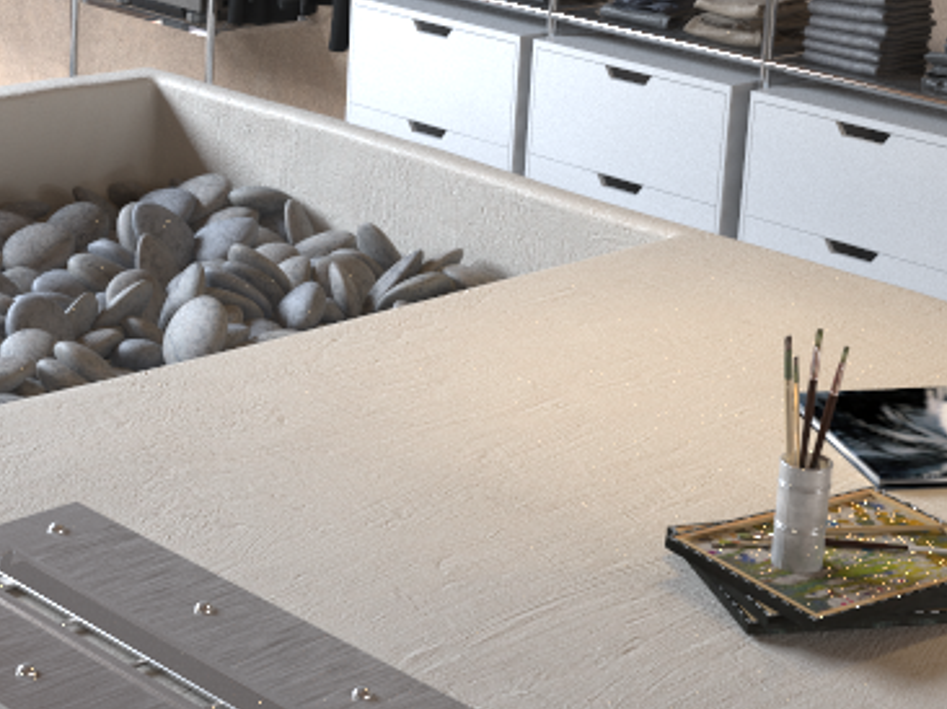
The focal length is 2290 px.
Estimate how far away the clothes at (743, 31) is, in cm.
469.5
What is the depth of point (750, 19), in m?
4.639
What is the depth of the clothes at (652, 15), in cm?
487.4
